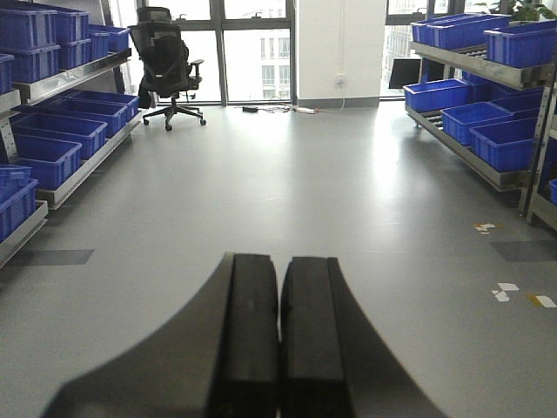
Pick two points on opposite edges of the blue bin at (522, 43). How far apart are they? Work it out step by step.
Physical size ≈ 20.9 cm
Edge pixels: (520, 25), (525, 67)
Size in pixels = √((525 − 520)² + (67 − 25)²) = 42 px
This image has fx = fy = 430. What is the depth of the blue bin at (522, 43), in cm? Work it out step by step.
Distance from the camera = focal length × physical size ÷ size in pixels = 430 × 20.9 ÷ 42 = 214.0 cm
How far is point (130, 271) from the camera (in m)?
1.90
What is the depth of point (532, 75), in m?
2.11
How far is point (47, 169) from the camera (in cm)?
221.3
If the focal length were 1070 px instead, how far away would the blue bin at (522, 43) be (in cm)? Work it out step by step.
Distance from the camera = focal length × physical size ÷ size in pixels = 1070 × 20.9 ÷ 42 = 532.5 cm
